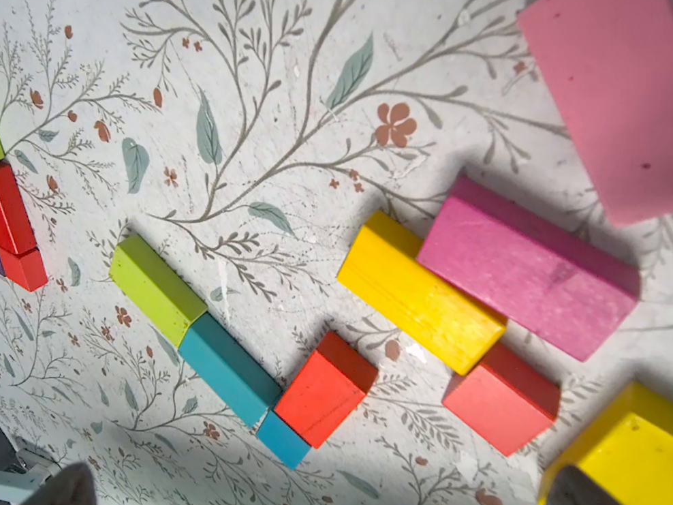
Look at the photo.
Q: Vertical offset of the magenta block at pixel (543, 277) w.r.t. gripper axis, gripper frame. In inches, please.
A: up: 0.5 inches
Q: Would the gripper have to move left or right to meet the red block at pixel (503, 399)?
A. left
B. right
A: B
Q: How far am I from the big yellow block at pixel (648, 450), measured at the fingertips?
A. 9.7 inches
B. 4.5 inches
C. 2.1 inches
A: B
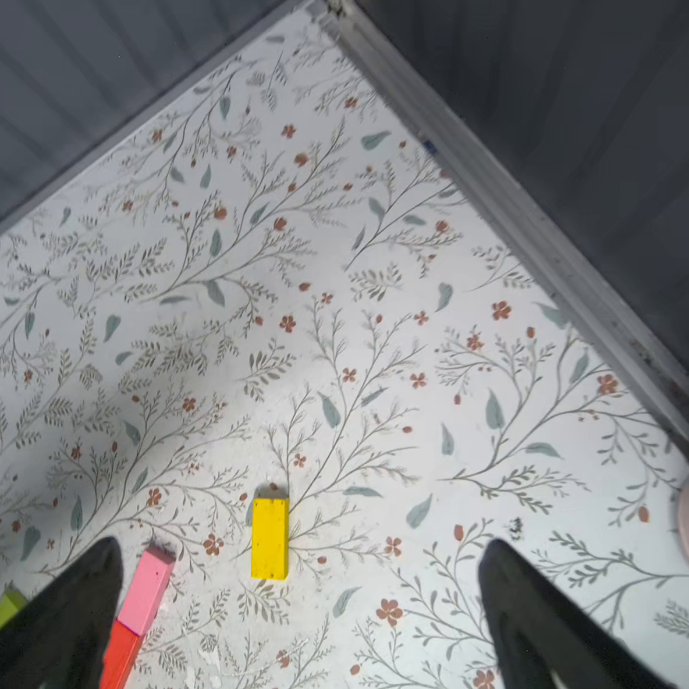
Q: Vertical offset of the long pink block at pixel (156, 563) w.r.t. gripper axis, gripper frame.
A. down: 9.8 inches
B. up: 9.8 inches
A: A
Q: Would the gripper have to move left or right to meet the long pink block at pixel (156, 563)?
A. left
B. right
A: A
Q: How far am I from the yellow block at pixel (269, 510), measured at the fingertips?
A. 17.7 inches
B. 10.6 inches
A: B
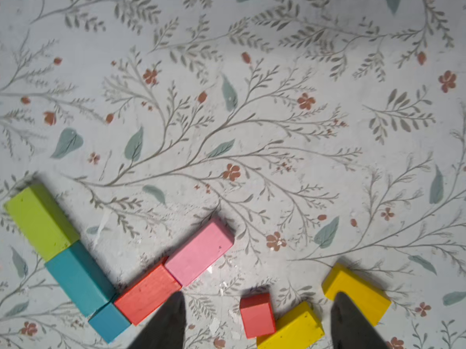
Q: Vertical offset of the red block at pixel (256, 310) w.r.t. gripper axis, gripper frame.
A. down: 5.7 inches
B. up: 5.7 inches
A: A
Q: Would the gripper have to move left or right to meet the magenta-pink building block at pixel (212, 241)?
A. right
B. left
A: B
